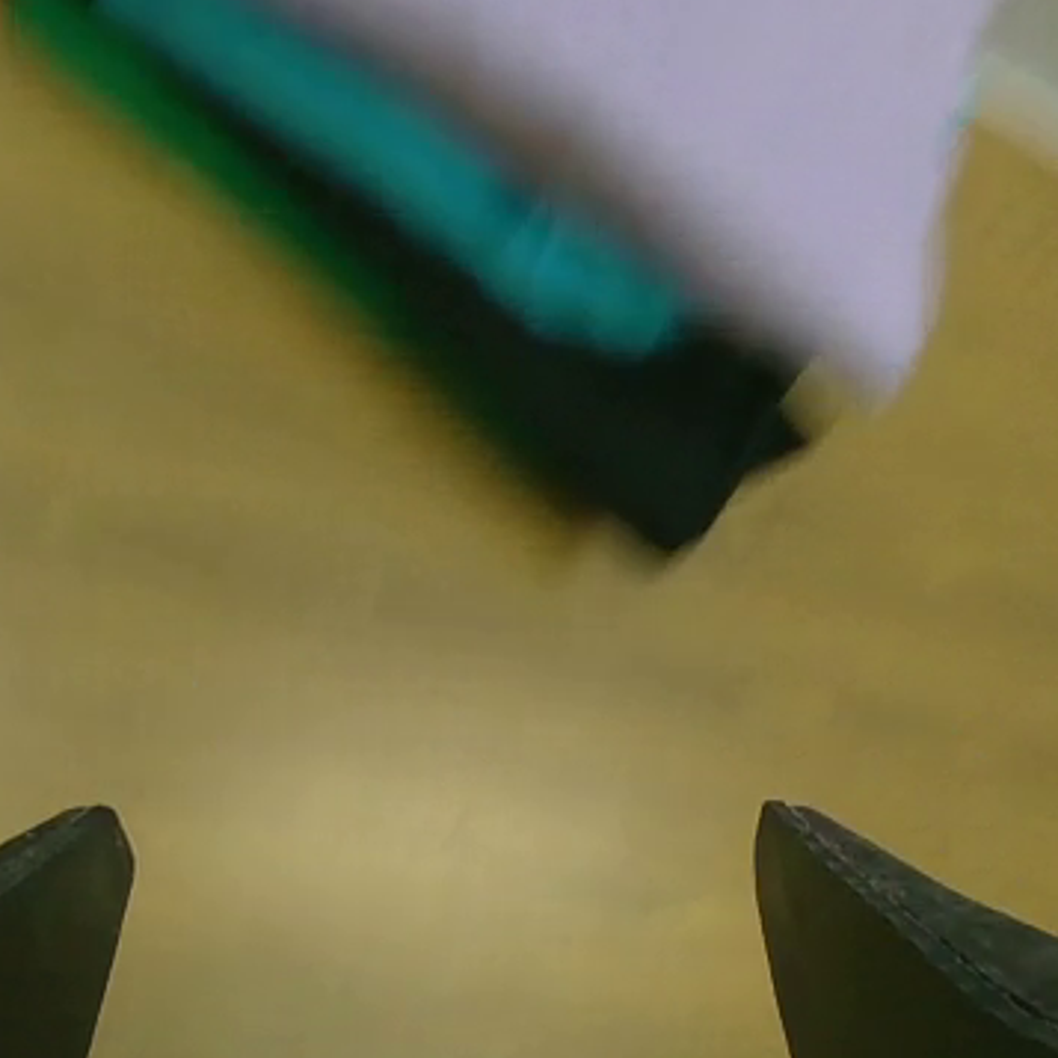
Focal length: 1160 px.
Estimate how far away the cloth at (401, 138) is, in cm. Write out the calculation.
Actual span ≈ 2.7 cm
Edge pixels: (364, 190), (425, 106)
Apparent span = √((425 − 364)² + (190 − 106)²) = 104 px
Distance = focal length × actual span / apparent span = 1160 × 2.7 / 104 = 30.1 cm
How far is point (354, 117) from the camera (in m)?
0.309
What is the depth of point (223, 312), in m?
0.347
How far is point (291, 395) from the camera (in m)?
0.354
